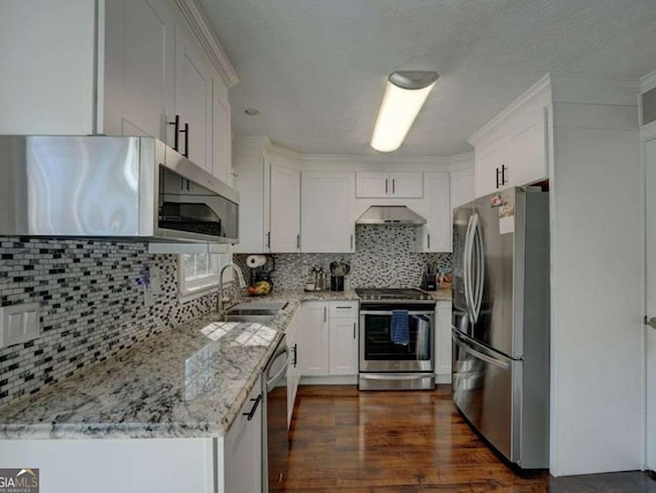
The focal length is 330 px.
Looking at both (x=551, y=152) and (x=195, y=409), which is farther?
(x=551, y=152)

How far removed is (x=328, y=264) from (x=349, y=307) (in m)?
0.76

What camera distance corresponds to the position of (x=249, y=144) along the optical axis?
3156mm

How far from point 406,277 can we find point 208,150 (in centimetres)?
285

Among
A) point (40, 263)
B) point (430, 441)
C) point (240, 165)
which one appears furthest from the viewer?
point (240, 165)

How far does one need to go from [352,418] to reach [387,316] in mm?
973

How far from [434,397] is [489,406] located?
2.93ft

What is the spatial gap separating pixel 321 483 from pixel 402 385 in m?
1.51

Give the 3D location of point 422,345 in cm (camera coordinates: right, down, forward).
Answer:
(94, 99, 325)

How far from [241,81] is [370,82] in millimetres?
809

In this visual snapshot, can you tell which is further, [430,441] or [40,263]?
[430,441]

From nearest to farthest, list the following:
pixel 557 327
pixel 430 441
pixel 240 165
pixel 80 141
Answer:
1. pixel 80 141
2. pixel 557 327
3. pixel 430 441
4. pixel 240 165

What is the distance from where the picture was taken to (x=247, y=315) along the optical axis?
245 cm

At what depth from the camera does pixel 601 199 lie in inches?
79.3

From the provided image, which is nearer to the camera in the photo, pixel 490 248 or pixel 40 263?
pixel 40 263

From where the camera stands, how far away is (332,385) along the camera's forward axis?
3.37 m

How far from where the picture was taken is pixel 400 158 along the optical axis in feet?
11.9

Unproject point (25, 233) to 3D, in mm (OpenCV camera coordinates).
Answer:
(-802, -34, 888)

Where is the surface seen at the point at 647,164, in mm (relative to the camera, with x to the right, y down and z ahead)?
(1982, -507, 1996)

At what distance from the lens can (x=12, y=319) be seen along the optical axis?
3.17 ft

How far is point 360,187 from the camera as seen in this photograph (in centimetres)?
364

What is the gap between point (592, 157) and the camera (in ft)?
6.62

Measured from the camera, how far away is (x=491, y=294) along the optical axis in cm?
220
